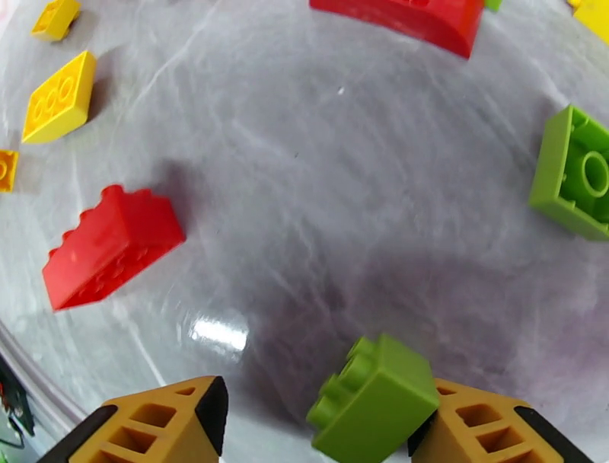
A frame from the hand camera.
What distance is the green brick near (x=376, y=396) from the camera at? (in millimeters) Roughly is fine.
67 mm
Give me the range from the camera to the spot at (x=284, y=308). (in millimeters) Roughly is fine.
106 mm
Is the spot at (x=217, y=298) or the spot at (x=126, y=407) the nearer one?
the spot at (x=126, y=407)
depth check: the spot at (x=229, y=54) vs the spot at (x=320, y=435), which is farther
the spot at (x=229, y=54)
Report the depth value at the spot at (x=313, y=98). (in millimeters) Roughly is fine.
103 mm
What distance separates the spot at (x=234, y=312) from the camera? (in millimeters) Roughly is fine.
110 mm
